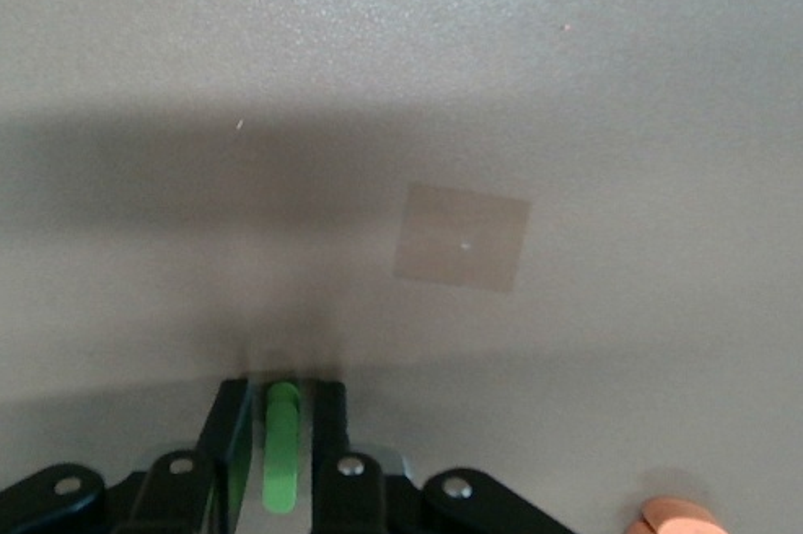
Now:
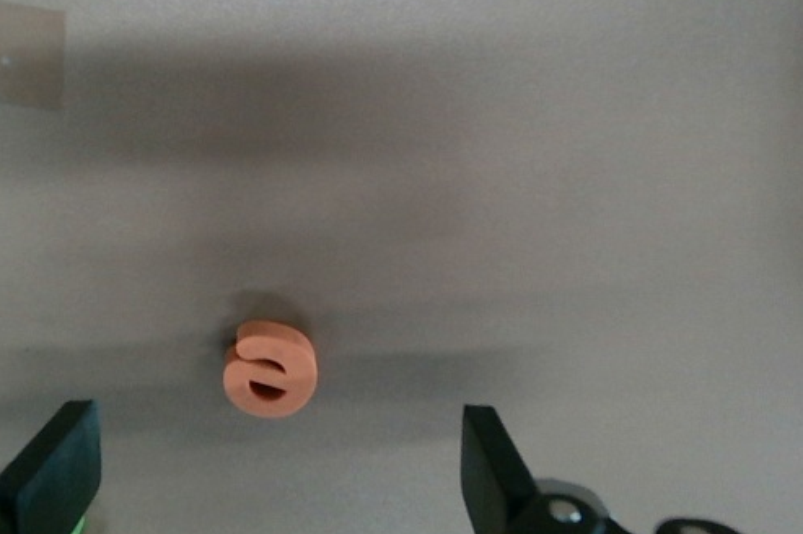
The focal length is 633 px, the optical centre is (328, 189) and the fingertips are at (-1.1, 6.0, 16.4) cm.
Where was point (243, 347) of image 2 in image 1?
[666, 530]
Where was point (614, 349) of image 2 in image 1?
out of view
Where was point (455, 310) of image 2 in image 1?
out of view
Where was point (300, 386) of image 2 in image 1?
out of view
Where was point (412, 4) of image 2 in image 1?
out of view
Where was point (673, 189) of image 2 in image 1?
out of view
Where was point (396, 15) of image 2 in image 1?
out of view
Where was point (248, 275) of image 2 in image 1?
[656, 454]
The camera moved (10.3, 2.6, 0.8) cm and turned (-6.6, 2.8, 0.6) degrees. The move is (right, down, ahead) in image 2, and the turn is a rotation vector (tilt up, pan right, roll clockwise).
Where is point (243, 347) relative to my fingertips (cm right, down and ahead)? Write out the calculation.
Match in image 1: (666, 530)
Lens distortion: small
With the camera's turn undone = (666, 530) rotated by (6.6, -2.8, -0.6) degrees = (614, 431)
Parallax in x = 614 - 243 = 371 px
Pixels from centre = 614 - 328 = 286 px
Depth = (focal length · move right - pixels from centre · move ahead) / parallax = (633 · 10.3 - 286 · 0.8) / 371 = (6519.9 - 228.8) / 371 = 6291.1 / 371 = 17.0 cm
Right of the camera = (x - centre x) · depth / focal length = (243 - 328) · 17.0 / 633 = -2.3 cm
Down from the camera = (y - centre y) · depth / focal length = (347 - 189) · 17.0 / 633 = 4.2 cm
Offset = (right, down, depth) - fingertips = (-2.3, 4.2, 17.0) - (-1.1, 6.0, 16.4) = (-1.2, -1.8, 0.6) cm
Between the fingers? maybe
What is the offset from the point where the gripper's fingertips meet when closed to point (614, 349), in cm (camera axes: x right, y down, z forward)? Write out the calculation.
Match in image 1: out of view, so can't triangulate
Depth ≈ 18.1 cm
Right of the camera = (x - centre x) · depth / focal length = (614 - 328) · 18.1 / 633 = 8.2 cm
Down from the camera = (y - centre y) · depth / focal length = (349 - 189) · 18.1 / 633 = 4.6 cm
Offset = (right, down, depth) - fingertips = (8.2, 4.6, 18.1) - (-1.1, 6.0, 16.4) = (9.3, -1.4, 1.7) cm
Between the fingers? no
